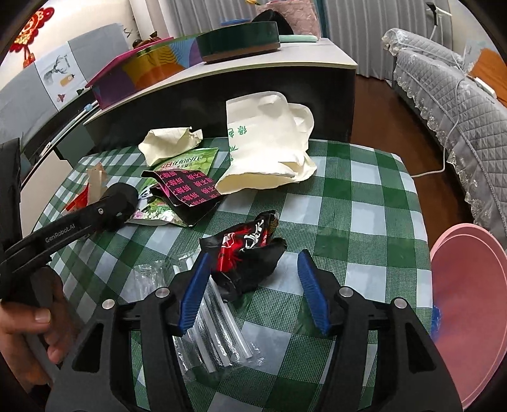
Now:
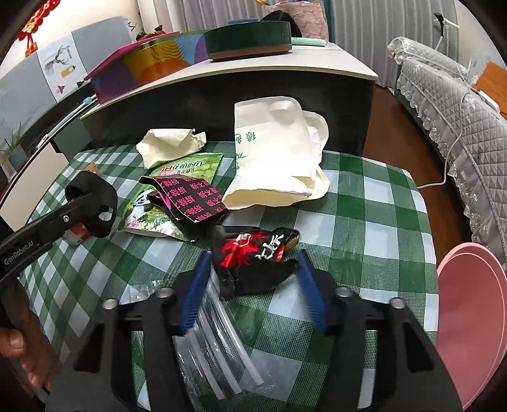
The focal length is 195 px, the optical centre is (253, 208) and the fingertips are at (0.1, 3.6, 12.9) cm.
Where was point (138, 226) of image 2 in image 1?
[142, 216]
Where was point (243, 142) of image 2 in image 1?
[235, 135]
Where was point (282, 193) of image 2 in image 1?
[266, 175]
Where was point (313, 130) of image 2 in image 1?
[299, 121]
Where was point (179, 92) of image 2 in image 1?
[176, 94]
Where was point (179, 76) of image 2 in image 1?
[175, 79]
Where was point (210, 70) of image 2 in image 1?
[204, 72]
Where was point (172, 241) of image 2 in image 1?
[172, 228]
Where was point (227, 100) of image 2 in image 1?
[220, 99]
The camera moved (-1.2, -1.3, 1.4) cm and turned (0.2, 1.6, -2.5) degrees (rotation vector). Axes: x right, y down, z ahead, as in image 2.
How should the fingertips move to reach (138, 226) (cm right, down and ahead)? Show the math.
Match in image 1: (142, 216)
Lens distortion: too large to triangulate
Depth ≈ 15.7 cm
Right of the camera ≈ -10.6 cm
Down from the camera ≈ 1.7 cm
From the fingertips = (right, down, depth) - fingertips = (-10.6, 1.7, 15.7) - (0.1, 3.6, 12.9) = (-10.7, -1.9, 2.8) cm
Would the fingertips close on that exact spot? no
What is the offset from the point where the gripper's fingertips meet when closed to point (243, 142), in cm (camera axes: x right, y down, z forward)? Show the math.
Match in image 1: (235, 135)
Lens distortion: small
Corrected for the turn = (235, 135) rotated by (-0.2, -1.6, 2.5) degrees = (233, 135)
Shift in x = 233 - 243 = -10 px
Pixels from centre = 233 - 253 = -20 px
Depth = (focal length * move right - pixels from centre * move ahead) / shift = (195 * (-1.2) - (-20) * 1.4) / (-10) = (-234 - (-28)) / (-10) = -206 / (-10) = 20.6 cm
Right of the camera ≈ -1.0 cm
Down from the camera ≈ -7.3 cm
From the fingertips = (right, down, depth) - fingertips = (-1.0, -7.3, 20.6) - (0.1, 3.6, 12.9) = (-1.1, -10.9, 7.7) cm
Would the fingertips close on that exact spot? no
